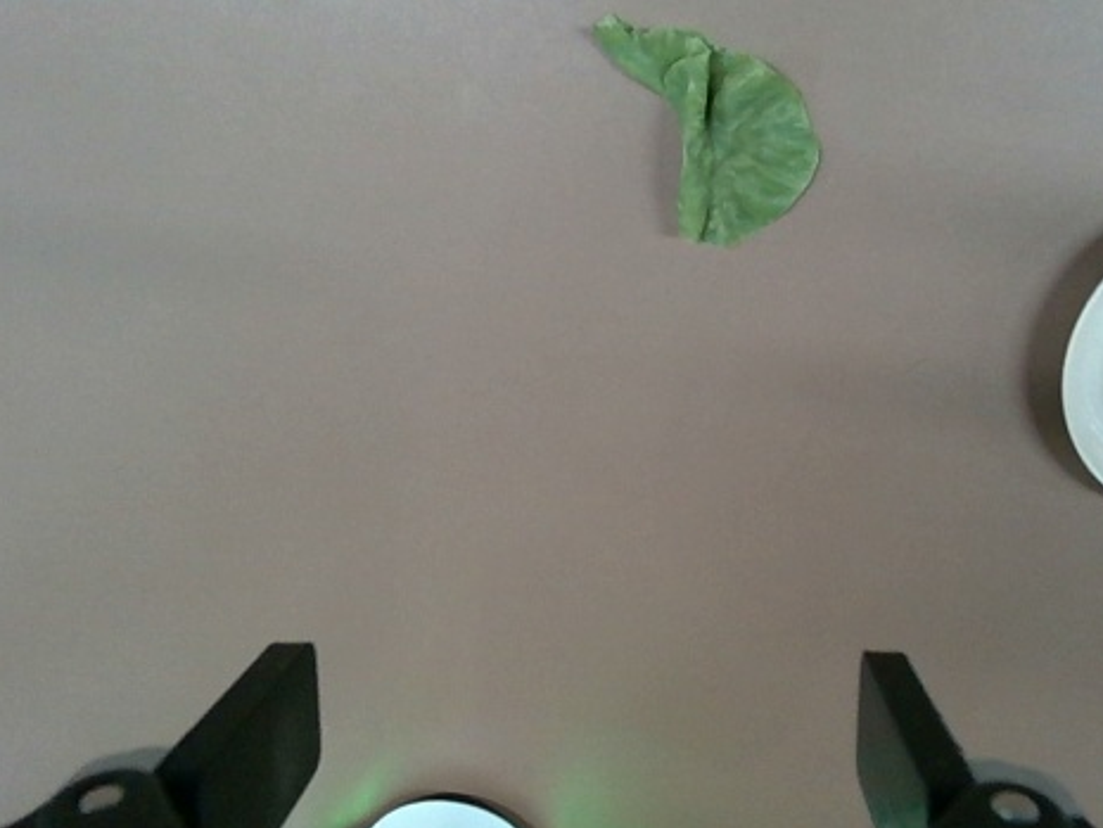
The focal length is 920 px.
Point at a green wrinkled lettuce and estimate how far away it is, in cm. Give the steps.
Pixel: (748, 136)
Edges: (681, 28), (766, 224)
Span in pixels = sqrt((766 - 681)^2 + (224 - 28)^2) = 214 px
Real span: about 12.0 cm
Distance from the camera = focal length * real span / span in pixels = 920 * 12.0 / 214 = 51.6 cm
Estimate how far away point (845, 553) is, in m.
0.607
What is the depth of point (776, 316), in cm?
56.0
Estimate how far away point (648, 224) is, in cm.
54.7
